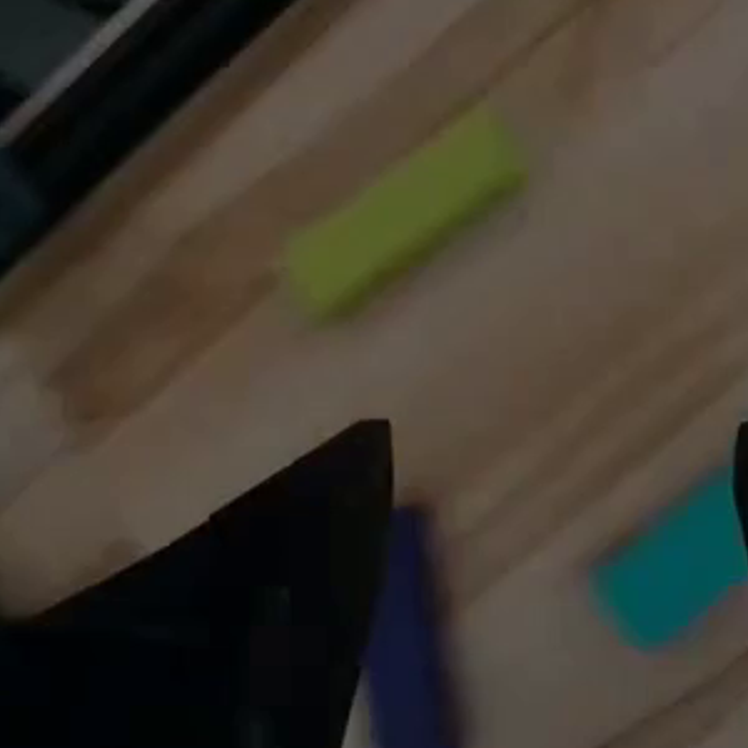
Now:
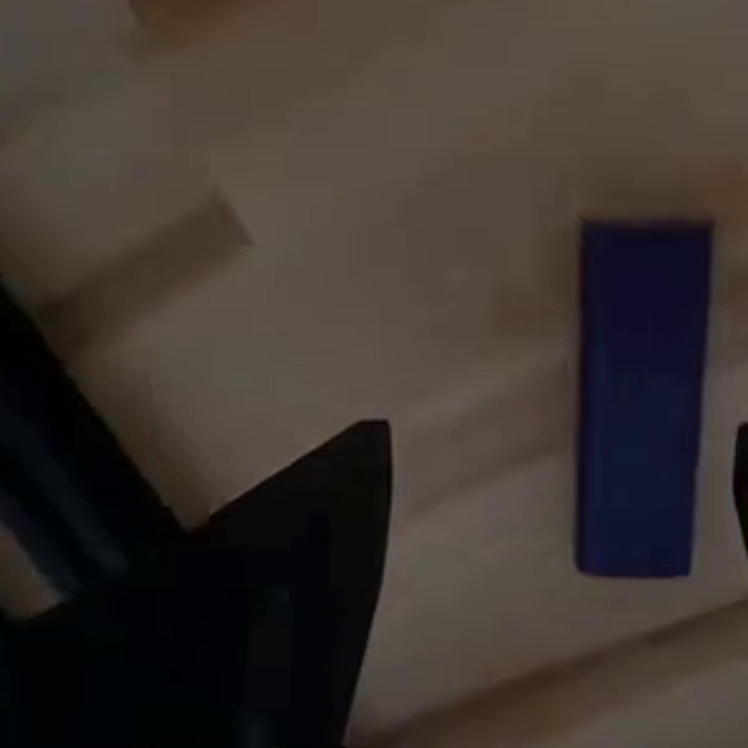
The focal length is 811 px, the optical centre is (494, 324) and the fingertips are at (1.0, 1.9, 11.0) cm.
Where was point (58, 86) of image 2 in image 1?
[27, 477]
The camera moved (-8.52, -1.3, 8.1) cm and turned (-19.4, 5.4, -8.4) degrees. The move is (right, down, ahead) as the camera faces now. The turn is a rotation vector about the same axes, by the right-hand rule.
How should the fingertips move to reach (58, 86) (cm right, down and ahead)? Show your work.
Same point in image 1: (27, 477)
Lens distortion: small
Corrected for the turn = (27, 477) rotated by (19.4, -5.4, 8.4) degrees = (-84, 120)
Disparity in x = -84 − 58 = -142 px
Pixels from centre = -84 − 494 = -578 px
Depth = (focal length × move right − pixels from centre × move ahead) ÷ disparity = (811 × (-8.52) − (-578) × 8.1) ÷ (-142) = (-6909.72 − (-4681.8)) ÷ (-142) = -2227.92 ÷ (-142) = 15.7 cm
Right of the camera = (x − centre x) × depth ÷ focal length = (58 − 494) × 15.7 ÷ 811 = -8.4 cm
Down from the camera = (y − centre y) × depth ÷ focal length = (86 − 324) × 15.7 ÷ 811 = -4.6 cm
Offset = (right, down, depth) − fingertips = (-8.4, -4.6, 15.7) − (1.0, 1.9, 11.0) = (-9.4, -6.5, 4.7) cm
Is that point where the fingertips would close? no
